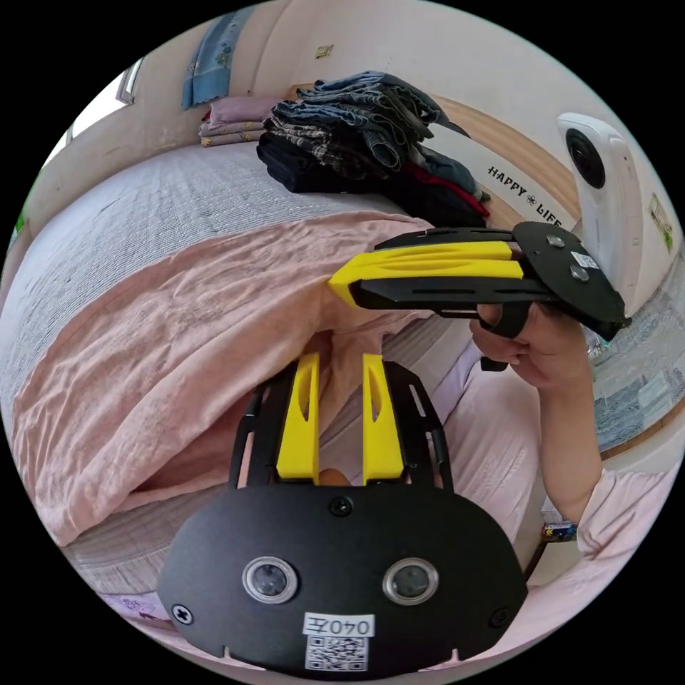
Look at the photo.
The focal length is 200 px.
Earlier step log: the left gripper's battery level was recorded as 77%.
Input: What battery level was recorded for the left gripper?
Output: 77%
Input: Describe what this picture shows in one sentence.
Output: A fisheye view shows a person using two black and yellow hand-held grippers over a pink cloth on a bed, with a stack of folded dark clothes near the headboard.
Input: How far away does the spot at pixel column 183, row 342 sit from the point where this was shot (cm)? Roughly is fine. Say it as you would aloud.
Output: Eighteen centimetres
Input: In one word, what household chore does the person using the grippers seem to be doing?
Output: Folding
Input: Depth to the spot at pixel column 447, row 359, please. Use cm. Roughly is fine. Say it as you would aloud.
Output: Thirty-two centimetres
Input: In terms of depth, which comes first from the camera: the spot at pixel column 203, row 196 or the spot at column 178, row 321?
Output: The spot at column 178, row 321
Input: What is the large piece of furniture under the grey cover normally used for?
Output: Sleeping or resting
